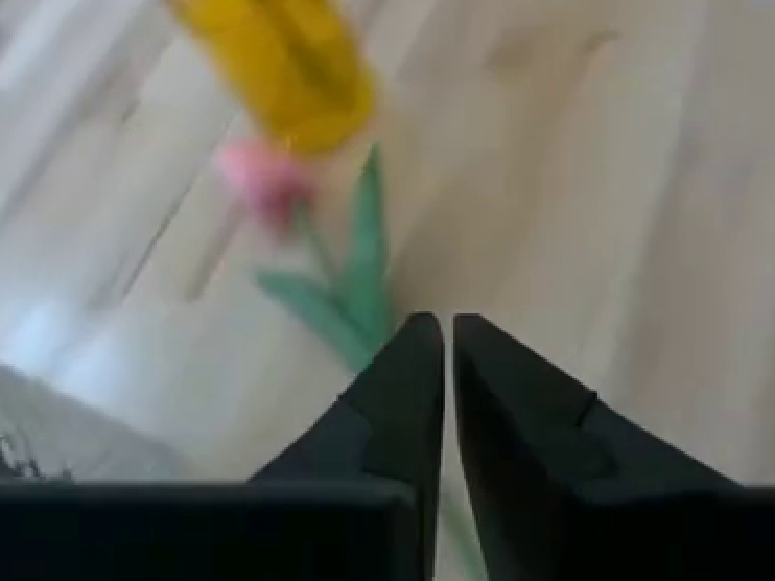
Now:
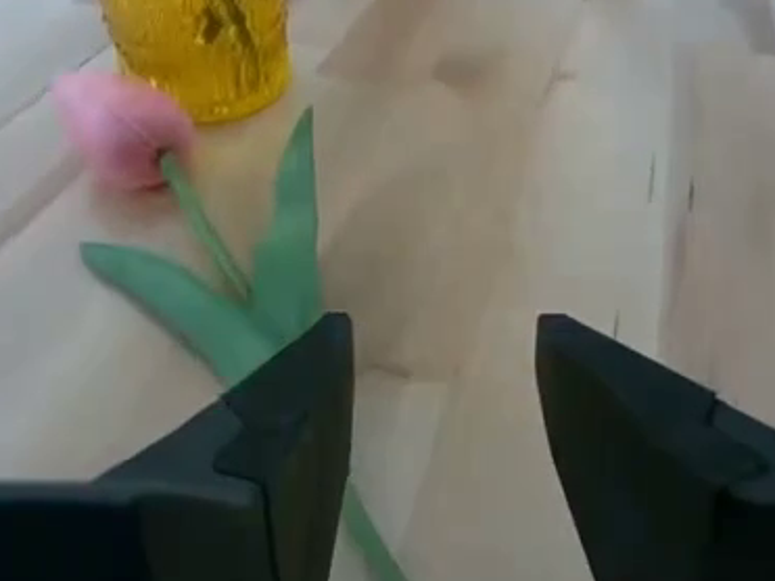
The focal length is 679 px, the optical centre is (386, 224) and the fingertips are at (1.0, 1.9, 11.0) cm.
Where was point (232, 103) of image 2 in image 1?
[334, 128]
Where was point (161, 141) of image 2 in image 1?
[285, 189]
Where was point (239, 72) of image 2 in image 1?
[332, 108]
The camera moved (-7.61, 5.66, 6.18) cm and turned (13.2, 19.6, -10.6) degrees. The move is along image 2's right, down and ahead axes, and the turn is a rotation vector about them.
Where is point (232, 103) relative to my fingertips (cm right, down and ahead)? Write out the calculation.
In image 1: (334, 128)
Lens distortion: small
Corrected for the turn = (334, 128) rotated by (-13.2, -19.6, 10.6) degrees = (92, 253)
Disparity in y = 253 - 103 = 150 px
Pixels from centre = 253 - 224 = 29 px
Depth = (focal length * move down - pixels from centre * move ahead) / disparity = (679 * 5.66 - 29 * 6.18) / 150 = (3843.14 - 179.22) / 150 = 3663.92 / 150 = 24.4 cm
Right of the camera = (x - centre x) * depth / focal length = (232 - 386) * 24.4 / 679 = -5.5 cm
Down from the camera = (y - centre y) * depth / focal length = (103 - 224) * 24.4 / 679 = -4.3 cm
From the fingertips = (right, down, depth) - fingertips = (-5.5, -4.3, 24.4) - (1.0, 1.9, 11.0) = (-6.5, -6.2, 13.4) cm
Is that point where the fingertips would close? no
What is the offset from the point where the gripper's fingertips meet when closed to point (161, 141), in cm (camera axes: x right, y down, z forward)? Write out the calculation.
In image 1: (285, 189)
Lens distortion: small
Corrected for the turn = (285, 189) rotated by (-13.2, -19.6, 10.6) degrees = (16, 308)
Disparity in y = 308 - 141 = 167 px
Pixels from centre = 308 - 224 = 84 px
Depth = (focal length * move down - pixels from centre * move ahead) / disparity = (679 * 5.66 - 84 * 6.18) / 167 = (3843.14 - 519.12) / 167 = 3324.02 / 167 = 19.9 cm
Right of the camera = (x - centre x) * depth / focal length = (161 - 386) * 19.9 / 679 = -6.6 cm
Down from the camera = (y - centre y) * depth / focal length = (141 - 224) * 19.9 / 679 = -2.4 cm
From the fingertips = (right, down, depth) - fingertips = (-6.6, -2.4, 19.9) - (1.0, 1.9, 11.0) = (-7.6, -4.3, 8.9) cm
Is that point where the fingertips would close? no
